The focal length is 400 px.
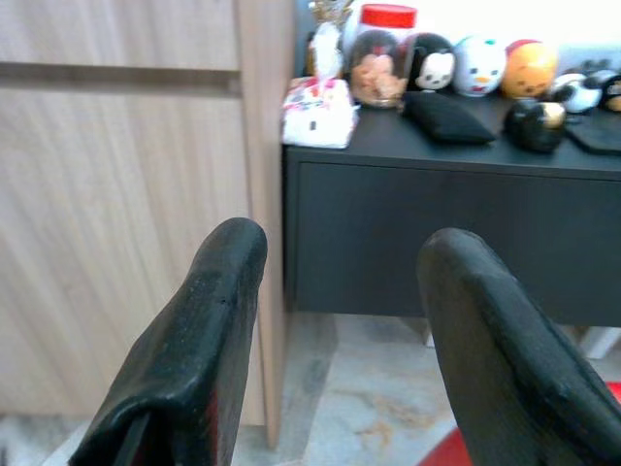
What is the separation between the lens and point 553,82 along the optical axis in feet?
2.601

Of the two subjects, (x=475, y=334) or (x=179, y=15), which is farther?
(x=179, y=15)

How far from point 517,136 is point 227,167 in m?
0.472

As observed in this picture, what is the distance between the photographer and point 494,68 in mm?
762

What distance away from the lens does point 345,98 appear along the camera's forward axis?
0.589 m

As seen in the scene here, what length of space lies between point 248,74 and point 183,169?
114mm

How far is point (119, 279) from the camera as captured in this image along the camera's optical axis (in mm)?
494

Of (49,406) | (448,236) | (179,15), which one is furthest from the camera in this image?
(49,406)

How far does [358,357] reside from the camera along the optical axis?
944mm

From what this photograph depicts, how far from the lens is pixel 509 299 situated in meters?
0.069

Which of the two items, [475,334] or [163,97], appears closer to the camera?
[475,334]

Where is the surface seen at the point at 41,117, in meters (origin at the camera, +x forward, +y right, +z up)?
(0.363, -0.251, 0.110)

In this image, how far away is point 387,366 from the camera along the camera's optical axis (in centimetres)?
92.8

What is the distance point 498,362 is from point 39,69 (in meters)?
0.415

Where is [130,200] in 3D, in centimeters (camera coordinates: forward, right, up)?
(41.8, -19.3, 3.8)

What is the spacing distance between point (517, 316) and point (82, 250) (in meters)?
0.506

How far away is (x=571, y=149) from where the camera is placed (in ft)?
2.017

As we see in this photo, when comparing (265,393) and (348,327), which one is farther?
(348,327)

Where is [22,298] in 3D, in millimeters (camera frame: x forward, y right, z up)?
(526, -388, -84)

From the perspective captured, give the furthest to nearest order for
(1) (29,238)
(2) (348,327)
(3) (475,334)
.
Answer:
(2) (348,327) > (1) (29,238) > (3) (475,334)

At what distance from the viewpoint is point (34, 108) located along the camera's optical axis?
1.170 ft

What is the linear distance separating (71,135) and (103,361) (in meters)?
0.389

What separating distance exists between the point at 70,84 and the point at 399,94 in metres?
0.538
